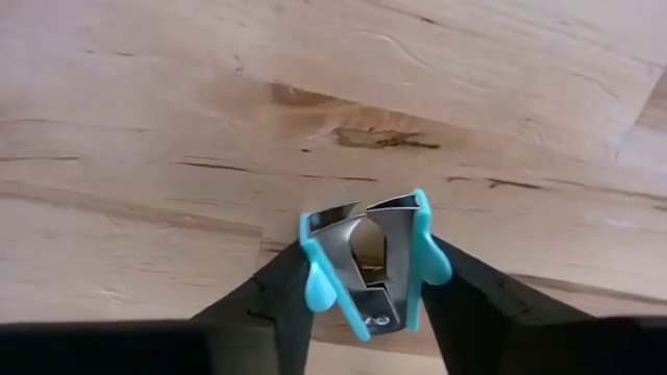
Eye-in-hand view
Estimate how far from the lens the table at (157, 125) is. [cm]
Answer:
9.4 centimeters.
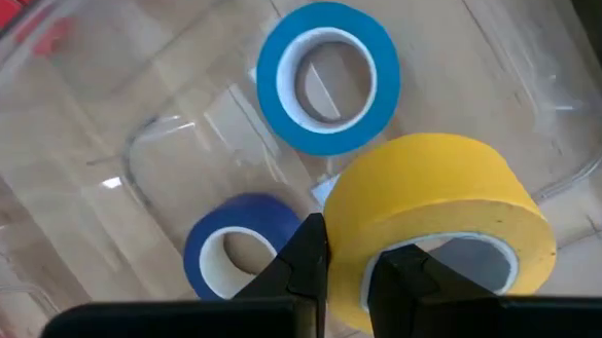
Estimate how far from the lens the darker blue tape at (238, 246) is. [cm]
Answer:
18.1 centimeters.
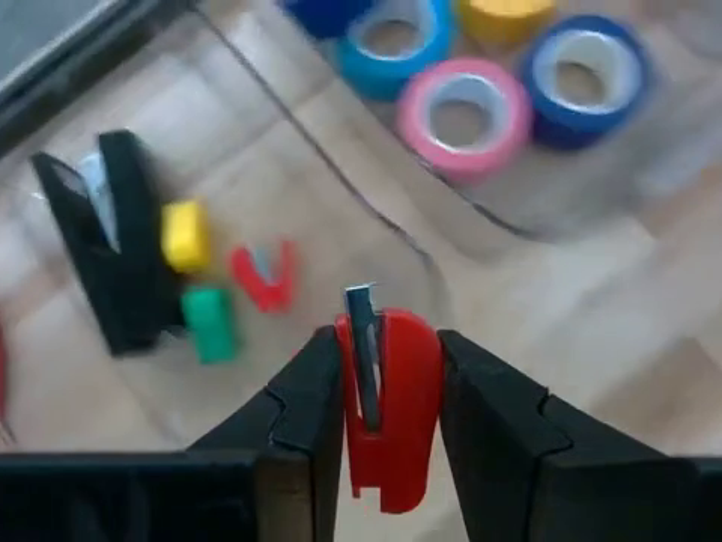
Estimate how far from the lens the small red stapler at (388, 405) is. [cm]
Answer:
9.4 centimeters.
